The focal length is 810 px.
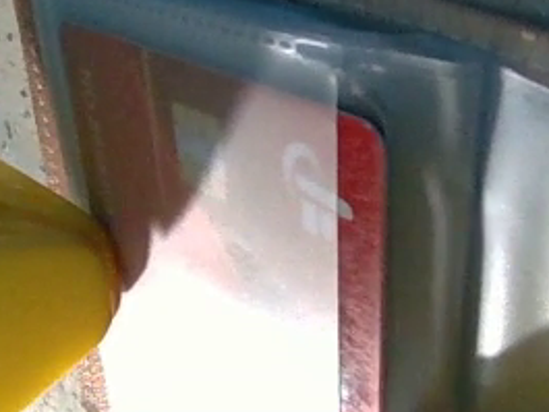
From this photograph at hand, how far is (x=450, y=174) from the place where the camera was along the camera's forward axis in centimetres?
7.3

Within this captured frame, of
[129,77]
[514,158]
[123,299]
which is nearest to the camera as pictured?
[514,158]

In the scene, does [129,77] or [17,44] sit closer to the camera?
[129,77]

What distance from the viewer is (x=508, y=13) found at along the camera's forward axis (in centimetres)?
6.9

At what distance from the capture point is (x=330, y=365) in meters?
0.098

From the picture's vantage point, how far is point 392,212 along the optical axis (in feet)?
0.261

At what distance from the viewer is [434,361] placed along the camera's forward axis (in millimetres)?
85

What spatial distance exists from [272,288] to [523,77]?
0.044 m

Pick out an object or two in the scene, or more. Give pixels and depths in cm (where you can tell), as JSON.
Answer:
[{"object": "red credit card", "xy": [303, 214], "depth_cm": 8.9}, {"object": "clear pocket", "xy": [417, 152]}]

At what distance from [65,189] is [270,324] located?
0.158ft

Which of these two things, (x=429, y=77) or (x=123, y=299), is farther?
(x=123, y=299)

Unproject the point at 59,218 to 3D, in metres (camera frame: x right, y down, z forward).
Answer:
(-0.031, 0.002, 0.118)

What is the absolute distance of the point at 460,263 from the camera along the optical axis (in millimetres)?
78

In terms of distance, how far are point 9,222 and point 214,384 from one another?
0.123ft

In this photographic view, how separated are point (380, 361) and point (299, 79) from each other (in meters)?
0.032

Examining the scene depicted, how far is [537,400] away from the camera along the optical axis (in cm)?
7.9

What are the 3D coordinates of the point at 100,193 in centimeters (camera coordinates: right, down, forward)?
(-2.6, -0.2, 12.1)

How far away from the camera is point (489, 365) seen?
8.2cm
